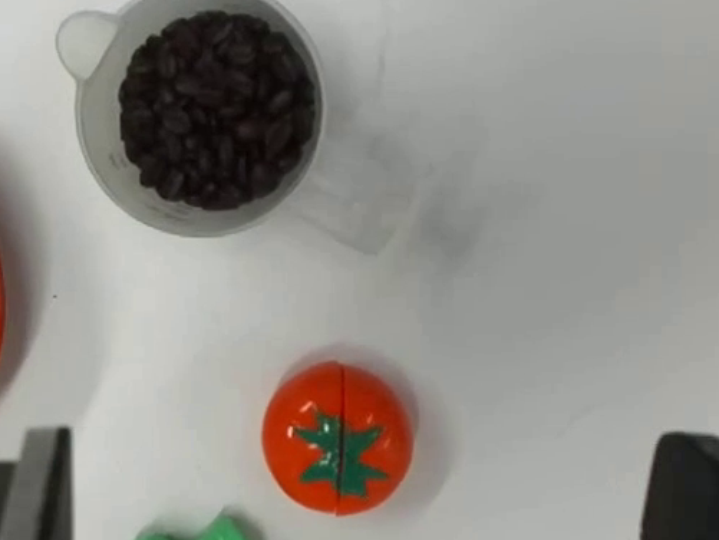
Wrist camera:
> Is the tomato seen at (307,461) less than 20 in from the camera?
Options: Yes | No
Yes
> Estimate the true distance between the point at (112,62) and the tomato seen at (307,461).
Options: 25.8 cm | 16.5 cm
16.5 cm
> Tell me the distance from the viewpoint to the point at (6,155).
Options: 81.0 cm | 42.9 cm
42.9 cm
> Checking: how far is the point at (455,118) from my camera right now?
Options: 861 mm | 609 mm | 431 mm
431 mm
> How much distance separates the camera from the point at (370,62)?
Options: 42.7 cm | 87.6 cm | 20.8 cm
42.7 cm
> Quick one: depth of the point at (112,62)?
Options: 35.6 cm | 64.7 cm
35.6 cm
